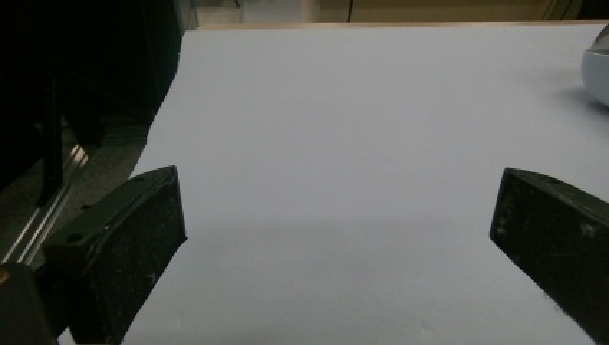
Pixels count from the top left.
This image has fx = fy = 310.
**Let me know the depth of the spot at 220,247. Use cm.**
15.9 centimeters.

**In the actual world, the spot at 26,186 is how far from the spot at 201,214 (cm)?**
141.2 centimeters.

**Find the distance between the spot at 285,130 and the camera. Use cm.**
23.4 centimeters.

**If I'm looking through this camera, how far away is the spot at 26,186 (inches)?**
46.2 inches.

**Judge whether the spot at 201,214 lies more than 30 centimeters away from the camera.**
Nope.

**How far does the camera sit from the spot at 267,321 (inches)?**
5.2 inches.

